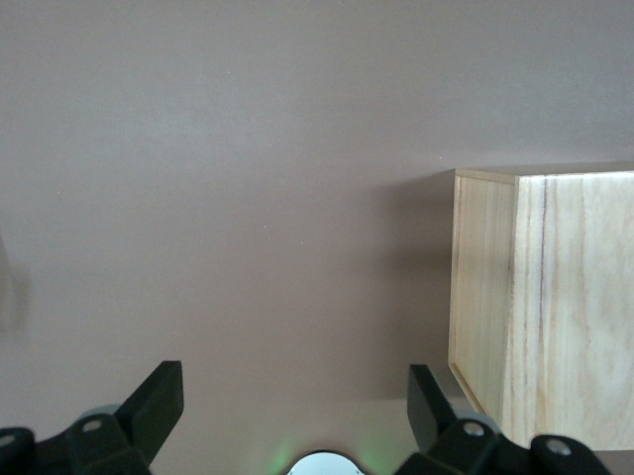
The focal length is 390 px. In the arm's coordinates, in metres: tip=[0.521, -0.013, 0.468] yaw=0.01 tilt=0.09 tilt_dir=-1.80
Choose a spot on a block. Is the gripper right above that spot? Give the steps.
Block: pixel (542, 324)
Going straight down, the gripper lands at: (320, 228)
Error right in the picture ≈ 0.258 m
Error up in the picture ≈ -0.086 m
Picture right, in the arm's axes = (cos(yaw), sin(yaw)) = (cos(0.01), sin(0.01)) = (1.000, 0.010)
Picture up, in the arm's axes = (-sin(yaw), cos(yaw)) = (-0.010, 1.000)
Move = error right · picture right + error up · picture up = 0.258 · (1.000, 0.010) + (-0.086) · (-0.010, 1.000) = (0.259, -0.083) m
Goal = tip + move = (0.521, -0.013) + (0.259, -0.083) = (0.780, -0.096) m
Distance to move = √(0.259² + (-0.083)²) = 0.272 m
Lined up (within 0.02 m)? 0.272 ≥ 0.02, so no
